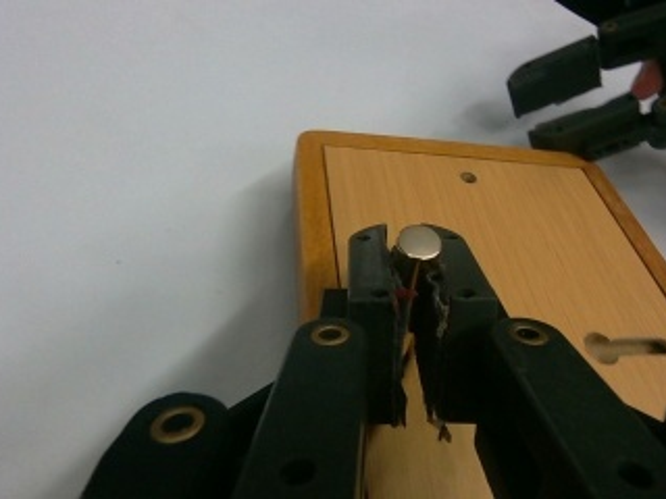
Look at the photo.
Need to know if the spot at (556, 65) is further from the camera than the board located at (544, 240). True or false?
True.
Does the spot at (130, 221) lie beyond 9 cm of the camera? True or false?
True.
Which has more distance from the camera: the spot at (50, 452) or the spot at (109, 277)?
The spot at (109, 277).
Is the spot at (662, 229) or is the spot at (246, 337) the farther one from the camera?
The spot at (662, 229).
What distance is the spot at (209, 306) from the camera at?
Approximately 14.6 cm.
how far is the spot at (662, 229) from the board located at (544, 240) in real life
Approximately 13.4 cm.
